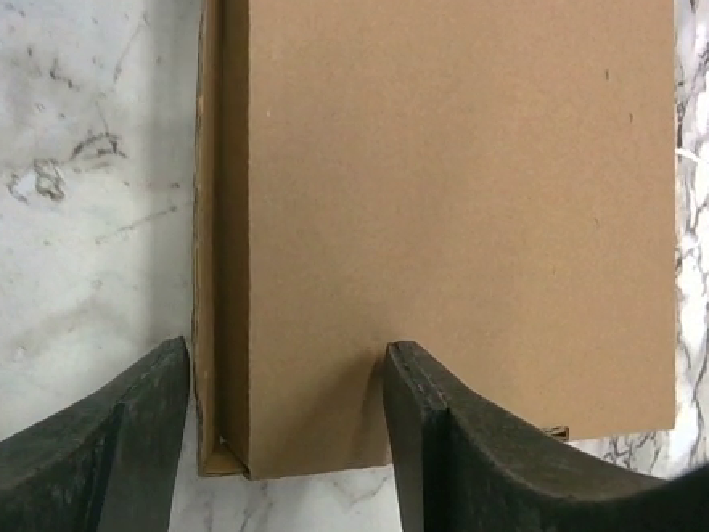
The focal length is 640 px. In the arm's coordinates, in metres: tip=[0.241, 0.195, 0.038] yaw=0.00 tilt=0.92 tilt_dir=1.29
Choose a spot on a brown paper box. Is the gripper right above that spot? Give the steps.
Brown paper box: at (434, 95)
Spot straight below the gripper: (286, 352)
Offset right in the image ≈ 0.036 m
Offset up in the image ≈ 0.062 m
Image right, in the arm's axes = (cos(yaw), sin(yaw)) = (cos(0.00), sin(0.00)) = (1.000, 0.000)
Image up, in the arm's axes = (-sin(yaw), cos(yaw)) = (0.000, 1.000)
Move = offset right * image right + offset up * image up = 0.036 * (1.000, 0.000) + 0.062 * (0.000, 1.000) = (0.036, 0.062) m
Goal = tip + move = (0.241, 0.195) + (0.036, 0.062) = (0.277, 0.257) m
Distance to move = sqrt(0.036^2 + 0.062^2) = 0.072 m
Lined up (within 0.02 m)? 0.072 >= 0.02, so no
